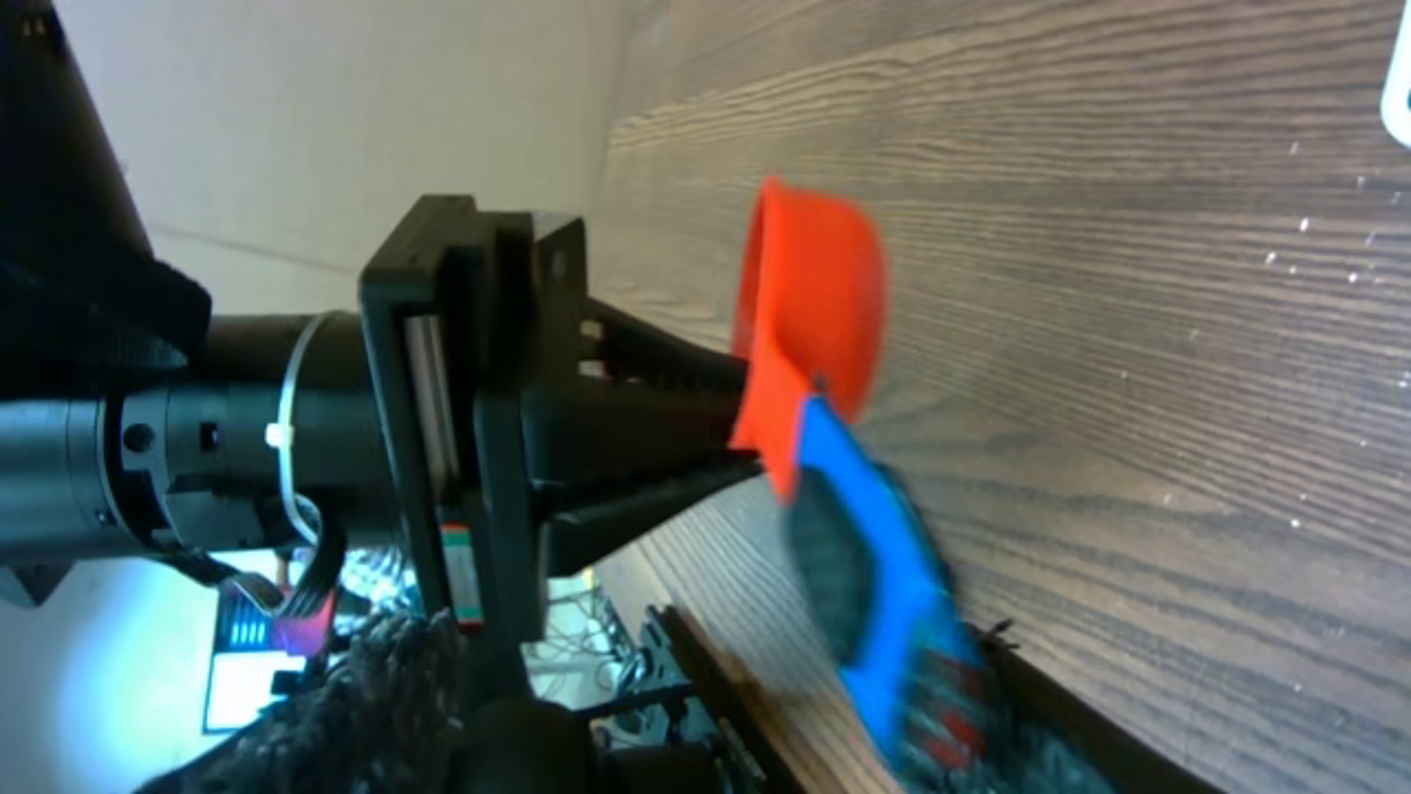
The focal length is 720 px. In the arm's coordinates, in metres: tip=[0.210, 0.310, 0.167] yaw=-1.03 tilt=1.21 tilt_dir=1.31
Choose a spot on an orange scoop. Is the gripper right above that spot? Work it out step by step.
Orange scoop: at (810, 305)
Going straight down, the gripper lands at: (1334, 642)
Gap right in the picture: about -0.023 m
Gap up in the picture: about 0.069 m
Picture right, in the arm's axes = (cos(yaw), sin(yaw)) = (cos(-1.03), sin(-1.03)) = (0.515, -0.857)
Picture up, in the arm's axes = (-sin(yaw), cos(yaw)) = (0.857, 0.515)
Move = gap right * picture right + gap up * picture up = -0.023 * (0.515, -0.857) + 0.069 * (0.857, 0.515) = (0.047, 0.055) m
Target = tip + move = (0.210, 0.310) + (0.047, 0.055) = (0.257, 0.365) m
Length of the move = sqrt(0.047^2 + 0.055^2) = 0.072 m
Lined up (within 0.02 m)? 0.072 >= 0.02, so no
